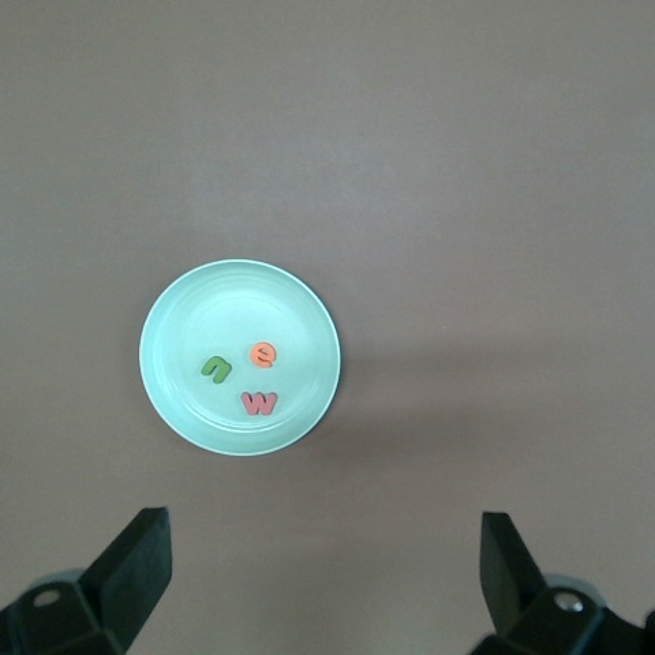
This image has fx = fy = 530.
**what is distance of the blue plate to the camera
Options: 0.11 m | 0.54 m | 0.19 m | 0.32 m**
0.54 m

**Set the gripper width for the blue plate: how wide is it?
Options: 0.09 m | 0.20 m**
0.20 m

